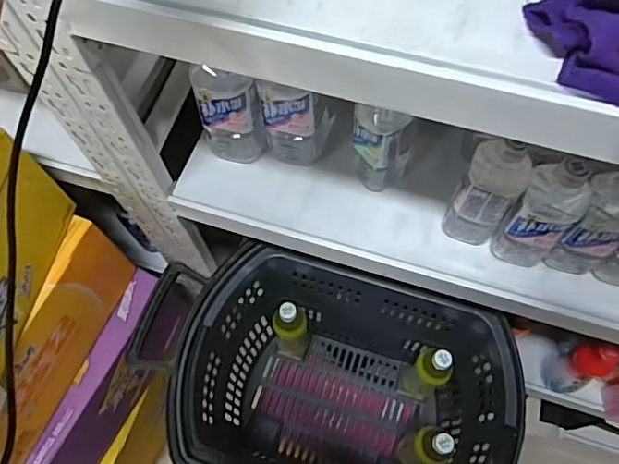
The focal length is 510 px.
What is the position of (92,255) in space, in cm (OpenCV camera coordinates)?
(-36.8, 4.0, 87.6)

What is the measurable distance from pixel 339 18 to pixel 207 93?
294mm

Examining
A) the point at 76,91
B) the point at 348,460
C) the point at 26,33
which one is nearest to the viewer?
the point at 26,33

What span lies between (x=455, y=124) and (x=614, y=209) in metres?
0.25

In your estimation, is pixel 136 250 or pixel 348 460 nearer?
pixel 348 460

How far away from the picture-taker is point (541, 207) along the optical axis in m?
0.57

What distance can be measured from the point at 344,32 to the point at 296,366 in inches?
33.15

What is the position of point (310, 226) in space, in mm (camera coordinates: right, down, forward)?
(2, -8, 762)

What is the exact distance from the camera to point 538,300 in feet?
2.29

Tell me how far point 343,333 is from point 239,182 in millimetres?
492

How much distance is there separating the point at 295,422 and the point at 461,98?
2.695 ft

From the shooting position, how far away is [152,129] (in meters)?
0.71

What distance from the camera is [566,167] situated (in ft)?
1.75

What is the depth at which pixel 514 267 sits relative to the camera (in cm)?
70.5

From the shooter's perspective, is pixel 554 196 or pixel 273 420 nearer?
pixel 554 196

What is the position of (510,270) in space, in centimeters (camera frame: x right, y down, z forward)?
(27.6, 5.3, 70.7)

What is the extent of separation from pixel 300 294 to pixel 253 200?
0.36 metres

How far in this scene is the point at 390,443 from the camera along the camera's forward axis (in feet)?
3.42

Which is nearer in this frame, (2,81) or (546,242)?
(546,242)

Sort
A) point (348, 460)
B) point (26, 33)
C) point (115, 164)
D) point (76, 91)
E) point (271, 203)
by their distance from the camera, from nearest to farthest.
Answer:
point (26, 33), point (76, 91), point (115, 164), point (271, 203), point (348, 460)

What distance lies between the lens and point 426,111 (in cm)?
44.7

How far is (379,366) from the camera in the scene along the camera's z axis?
1099 millimetres

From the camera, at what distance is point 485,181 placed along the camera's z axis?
599mm
